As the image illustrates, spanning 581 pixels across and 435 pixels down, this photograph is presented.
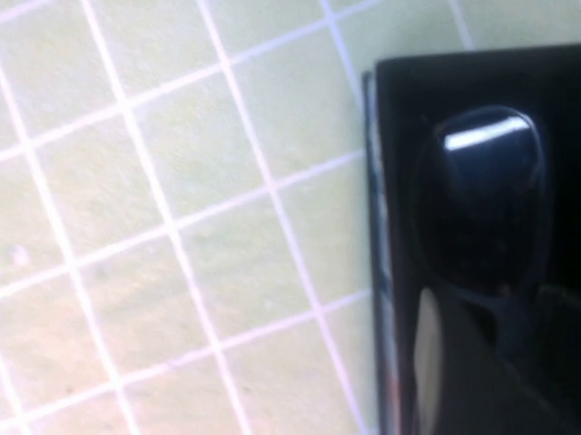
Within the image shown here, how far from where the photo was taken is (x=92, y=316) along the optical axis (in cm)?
20.6

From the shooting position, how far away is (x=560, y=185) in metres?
0.171

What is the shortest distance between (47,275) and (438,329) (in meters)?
0.160

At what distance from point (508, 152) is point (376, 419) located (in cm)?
10.2

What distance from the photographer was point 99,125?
204 millimetres

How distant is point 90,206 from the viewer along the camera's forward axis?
205 millimetres

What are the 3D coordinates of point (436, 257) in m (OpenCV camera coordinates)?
(0.047, 0.009, 0.175)

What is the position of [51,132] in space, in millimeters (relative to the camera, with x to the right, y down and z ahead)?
(-88, -36, 206)

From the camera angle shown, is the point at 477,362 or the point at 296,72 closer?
the point at 477,362

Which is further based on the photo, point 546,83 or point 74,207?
point 74,207

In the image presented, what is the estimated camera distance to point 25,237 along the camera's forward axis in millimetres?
208

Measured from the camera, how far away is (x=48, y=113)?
0.206 m

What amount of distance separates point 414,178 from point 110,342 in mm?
124

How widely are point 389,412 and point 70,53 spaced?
17.4cm

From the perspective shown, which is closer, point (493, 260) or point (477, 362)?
point (477, 362)

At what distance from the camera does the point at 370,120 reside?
0.626 feet

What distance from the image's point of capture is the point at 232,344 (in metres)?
0.200

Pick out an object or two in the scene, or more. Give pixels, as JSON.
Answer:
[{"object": "glasses", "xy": [486, 181]}]
